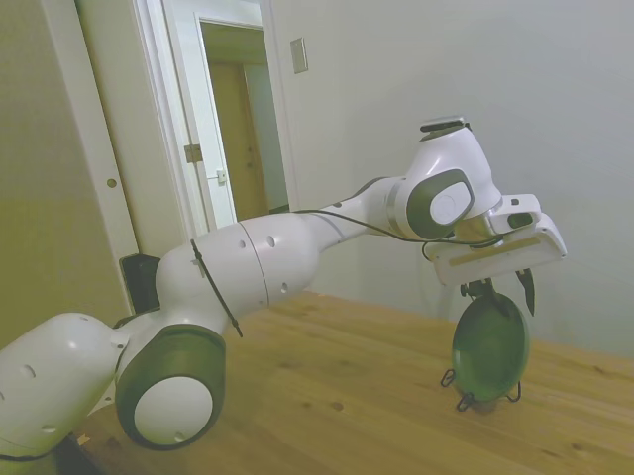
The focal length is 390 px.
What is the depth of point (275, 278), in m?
0.436
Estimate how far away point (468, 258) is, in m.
0.636
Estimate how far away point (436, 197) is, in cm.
51.3
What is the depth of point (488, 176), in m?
0.562
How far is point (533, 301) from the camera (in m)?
0.636
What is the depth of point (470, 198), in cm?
53.4
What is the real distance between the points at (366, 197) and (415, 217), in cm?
11.7
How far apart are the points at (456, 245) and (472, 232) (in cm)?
5.3
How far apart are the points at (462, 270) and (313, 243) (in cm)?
29.9
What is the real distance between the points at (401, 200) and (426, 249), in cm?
17.5
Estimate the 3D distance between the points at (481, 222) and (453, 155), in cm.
11.0
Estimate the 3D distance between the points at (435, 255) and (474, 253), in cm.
6.0
